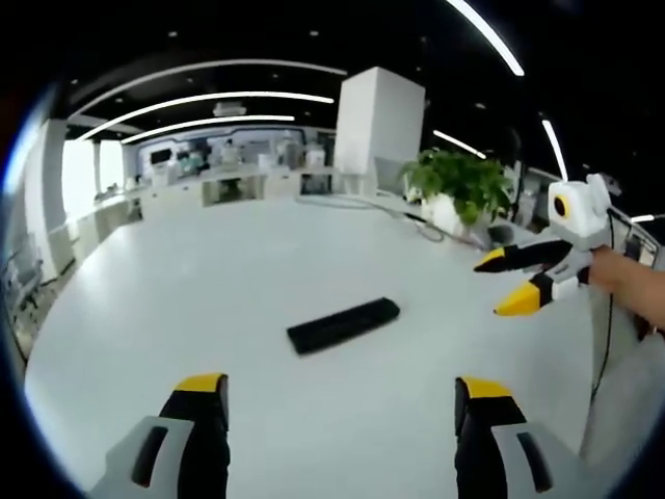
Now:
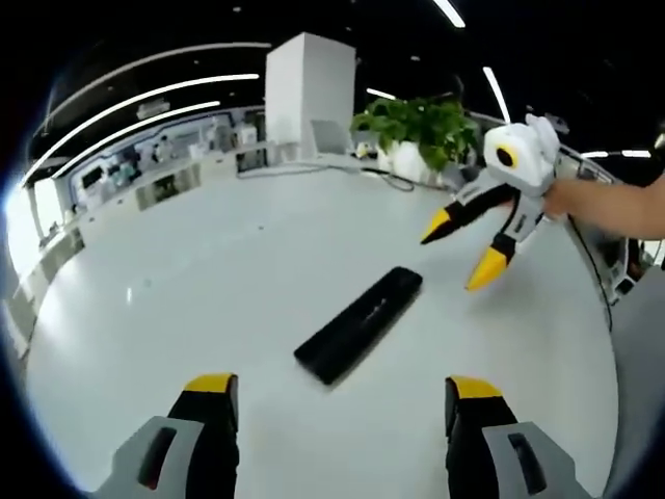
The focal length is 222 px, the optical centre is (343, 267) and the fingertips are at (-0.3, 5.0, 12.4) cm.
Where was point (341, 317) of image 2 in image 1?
[329, 317]
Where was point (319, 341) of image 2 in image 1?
[307, 327]
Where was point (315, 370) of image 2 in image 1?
[296, 342]
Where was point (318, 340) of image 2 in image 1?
[307, 326]
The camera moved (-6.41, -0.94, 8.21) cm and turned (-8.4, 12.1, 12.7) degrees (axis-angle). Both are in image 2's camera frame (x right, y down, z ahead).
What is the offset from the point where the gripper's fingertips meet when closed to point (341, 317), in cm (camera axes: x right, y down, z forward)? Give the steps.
Same point in image 1: (329, 317)
Lens distortion: small
With the camera's turn undone = (329, 317) rotated by (8.4, -12.1, -12.7) degrees = (290, 292)
Disparity in x = 290 - 341 = -51 px
Pixels from centre = 290 - 343 = -53 px
Depth = (focal length × move right - pixels from centre × move ahead) / disparity = (222 × (-6.41) - (-53) × 8.21) / (-51) = (-1423.02 - (-435.13)) / (-51) = -987.89 / (-51) = 19.4 cm
Right of the camera ≈ -0.2 cm
Down from the camera ≈ 4.5 cm
From the fingertips = (right, down, depth) - fingertips = (-0.2, 4.5, 19.4) - (-0.3, 5.0, 12.4) = (0.1, -0.5, 7.0) cm
Would the fingertips close on that exact spot? no
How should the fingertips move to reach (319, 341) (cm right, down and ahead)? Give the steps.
Same point in image 1: (307, 327)
Lens distortion: small
With the camera's turn undone = (307, 327) rotated by (8.4, -12.1, -12.7) degrees = (270, 307)
Disparity in x = 270 - 319 = -49 px
Pixels from centre = 270 - 343 = -73 px
Depth = (focal length × move right - pixels from centre × move ahead) / disparity = (222 × (-6.41) - (-73) × 8.21) / (-49) = (-1423.02 - (-599.33)) / (-49) = -823.69 / (-49) = 16.8 cm
Right of the camera ≈ -1.9 cm
Down from the camera ≈ 5.9 cm
From the fingertips = (right, down, depth) - fingertips = (-1.9, 5.9, 16.8) - (-0.3, 5.0, 12.4) = (-1.6, 0.9, 4.4) cm
Would the fingertips close on that exact spot? no
